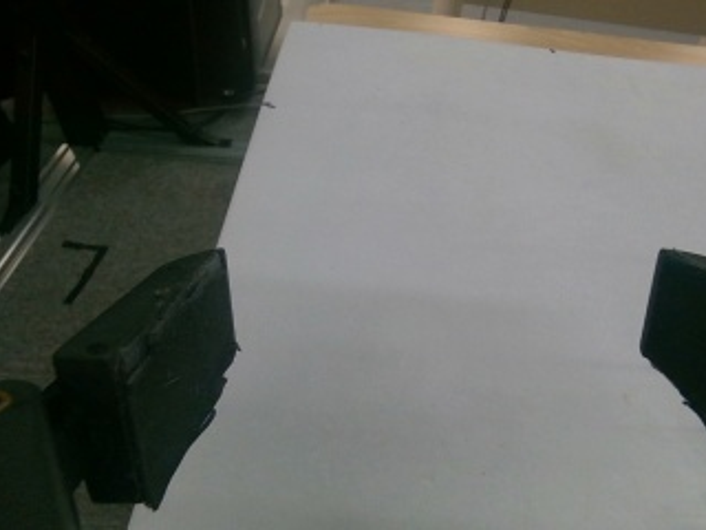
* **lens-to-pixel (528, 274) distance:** 7.7 inches
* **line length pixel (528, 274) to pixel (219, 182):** 45.9 inches
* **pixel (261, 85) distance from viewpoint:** 56.7 inches
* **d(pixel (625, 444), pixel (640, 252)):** 3.9 inches
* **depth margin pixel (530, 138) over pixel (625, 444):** 4.7 inches
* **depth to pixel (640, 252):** 8.3 inches
